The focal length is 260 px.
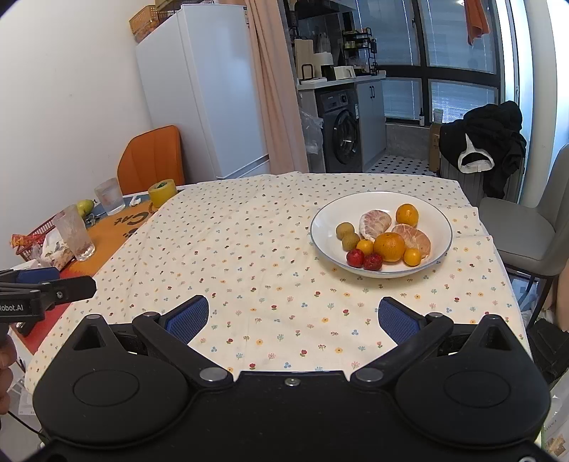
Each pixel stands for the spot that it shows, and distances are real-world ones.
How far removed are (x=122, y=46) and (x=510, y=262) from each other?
2.071m

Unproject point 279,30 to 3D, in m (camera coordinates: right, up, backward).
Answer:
(-0.066, 1.064, -1.076)

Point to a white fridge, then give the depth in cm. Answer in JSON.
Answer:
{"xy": [199, 88], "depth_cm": 94.7}

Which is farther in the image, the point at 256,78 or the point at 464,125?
the point at 256,78

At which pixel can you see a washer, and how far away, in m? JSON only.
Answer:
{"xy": [341, 134], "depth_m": 1.853}

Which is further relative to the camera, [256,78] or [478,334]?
[256,78]

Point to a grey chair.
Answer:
(526, 227)

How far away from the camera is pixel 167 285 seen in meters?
0.378

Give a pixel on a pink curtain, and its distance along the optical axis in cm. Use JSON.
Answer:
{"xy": [274, 88], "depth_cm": 120.6}

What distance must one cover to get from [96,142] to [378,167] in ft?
7.569

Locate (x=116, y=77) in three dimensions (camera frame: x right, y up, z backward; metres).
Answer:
(-0.954, 0.857, -1.014)

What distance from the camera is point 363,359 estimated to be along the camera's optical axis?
239 millimetres

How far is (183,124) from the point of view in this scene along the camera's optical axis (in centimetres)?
111.4

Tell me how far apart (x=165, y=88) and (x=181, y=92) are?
145 mm

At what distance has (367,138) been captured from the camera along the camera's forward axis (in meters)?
2.281

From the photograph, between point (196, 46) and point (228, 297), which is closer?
point (228, 297)

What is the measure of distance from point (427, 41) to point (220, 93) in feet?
7.264

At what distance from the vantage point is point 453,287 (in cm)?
28.7

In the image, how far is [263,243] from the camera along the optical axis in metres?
0.436

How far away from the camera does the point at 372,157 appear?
2.426 metres

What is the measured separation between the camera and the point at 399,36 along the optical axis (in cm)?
198.0
